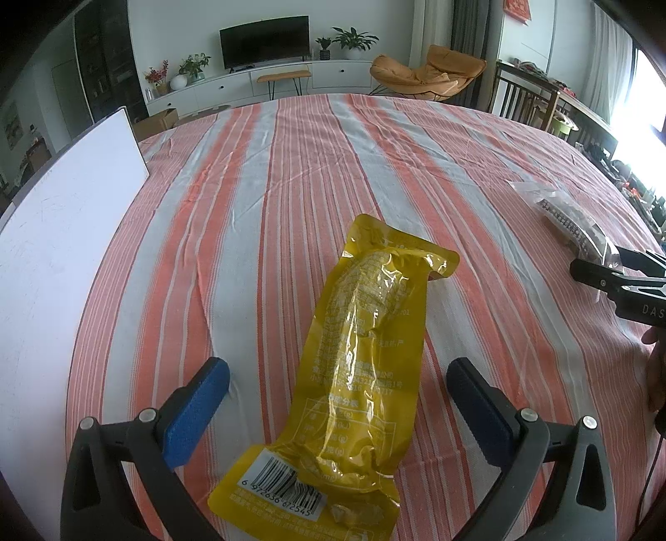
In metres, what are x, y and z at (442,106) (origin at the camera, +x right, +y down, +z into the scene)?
(0.197, -0.336, 0.364)

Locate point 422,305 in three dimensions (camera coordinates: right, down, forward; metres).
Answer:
(0.033, 0.007, 0.094)

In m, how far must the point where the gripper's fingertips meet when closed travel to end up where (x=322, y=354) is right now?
0.047

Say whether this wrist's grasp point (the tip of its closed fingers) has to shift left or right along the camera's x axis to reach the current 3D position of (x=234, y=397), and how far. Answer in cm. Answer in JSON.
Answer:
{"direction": "left", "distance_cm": 4.4}

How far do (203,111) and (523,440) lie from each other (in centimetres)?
279.8

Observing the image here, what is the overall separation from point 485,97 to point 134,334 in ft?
8.418

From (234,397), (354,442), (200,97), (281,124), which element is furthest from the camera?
(200,97)

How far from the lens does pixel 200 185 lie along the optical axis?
0.194 metres

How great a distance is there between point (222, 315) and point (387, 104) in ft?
1.292

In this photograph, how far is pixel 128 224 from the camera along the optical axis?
16.9 centimetres

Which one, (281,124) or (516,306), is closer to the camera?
(516,306)

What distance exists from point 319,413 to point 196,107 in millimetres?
2795

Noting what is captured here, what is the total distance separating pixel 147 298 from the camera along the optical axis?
0.127m

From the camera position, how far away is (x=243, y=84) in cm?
170.1

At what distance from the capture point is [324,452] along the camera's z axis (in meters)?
0.063

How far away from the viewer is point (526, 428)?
5.2cm

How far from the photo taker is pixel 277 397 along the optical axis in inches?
3.94

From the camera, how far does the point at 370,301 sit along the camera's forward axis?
0.092 meters

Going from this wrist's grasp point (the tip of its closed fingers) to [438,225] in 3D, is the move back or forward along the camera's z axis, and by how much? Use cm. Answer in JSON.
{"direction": "forward", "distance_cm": 3.1}

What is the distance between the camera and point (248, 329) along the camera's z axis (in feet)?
0.386

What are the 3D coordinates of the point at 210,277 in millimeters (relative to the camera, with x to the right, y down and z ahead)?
(-72, -5, 136)

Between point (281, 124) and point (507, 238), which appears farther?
point (281, 124)

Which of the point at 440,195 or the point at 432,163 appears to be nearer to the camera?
the point at 440,195

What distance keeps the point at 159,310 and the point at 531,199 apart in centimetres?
33.0

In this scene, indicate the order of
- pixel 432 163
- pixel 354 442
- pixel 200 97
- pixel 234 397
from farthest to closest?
pixel 200 97, pixel 432 163, pixel 234 397, pixel 354 442

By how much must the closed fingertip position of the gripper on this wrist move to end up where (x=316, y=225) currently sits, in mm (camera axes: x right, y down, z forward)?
(-13, -73, 29)

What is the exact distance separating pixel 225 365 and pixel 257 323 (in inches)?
1.06
